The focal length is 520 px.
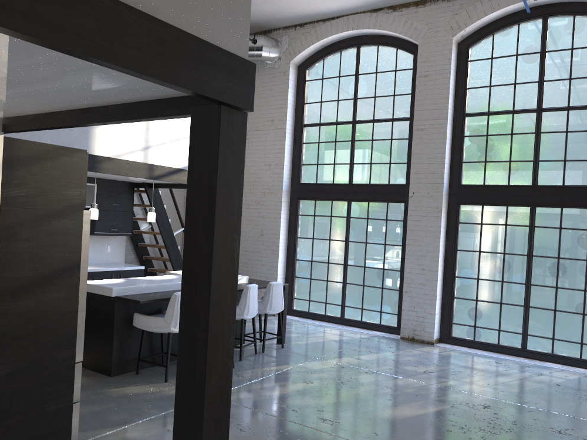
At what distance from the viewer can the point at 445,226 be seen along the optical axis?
322 inches

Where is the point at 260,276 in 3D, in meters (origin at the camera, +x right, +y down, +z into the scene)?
(-0.63, 1.08, 9.93)

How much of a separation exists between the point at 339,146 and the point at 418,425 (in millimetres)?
5729

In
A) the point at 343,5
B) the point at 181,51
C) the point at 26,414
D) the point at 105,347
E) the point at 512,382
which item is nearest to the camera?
the point at 181,51

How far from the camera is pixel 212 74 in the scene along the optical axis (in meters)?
1.89

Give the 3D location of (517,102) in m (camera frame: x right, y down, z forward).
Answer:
(3.33, -1.74, 7.79)

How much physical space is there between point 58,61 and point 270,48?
8235mm

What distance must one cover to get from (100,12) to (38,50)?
1.22ft

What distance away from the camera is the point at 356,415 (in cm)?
483

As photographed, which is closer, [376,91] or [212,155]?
[212,155]

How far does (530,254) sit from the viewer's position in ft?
24.8

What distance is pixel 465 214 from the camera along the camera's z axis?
814 cm

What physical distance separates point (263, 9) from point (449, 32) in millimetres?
3191

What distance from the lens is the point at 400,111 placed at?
28.9ft

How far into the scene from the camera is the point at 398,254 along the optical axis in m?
8.74

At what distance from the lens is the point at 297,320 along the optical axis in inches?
368

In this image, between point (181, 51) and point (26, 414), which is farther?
point (26, 414)

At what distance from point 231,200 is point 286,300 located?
5608 mm

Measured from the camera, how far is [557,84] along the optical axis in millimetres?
7493

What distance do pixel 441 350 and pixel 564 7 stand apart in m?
5.22

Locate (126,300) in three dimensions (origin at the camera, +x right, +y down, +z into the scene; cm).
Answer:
(-175, 84, 542)

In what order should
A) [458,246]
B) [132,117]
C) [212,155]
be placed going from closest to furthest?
1. [212,155]
2. [132,117]
3. [458,246]
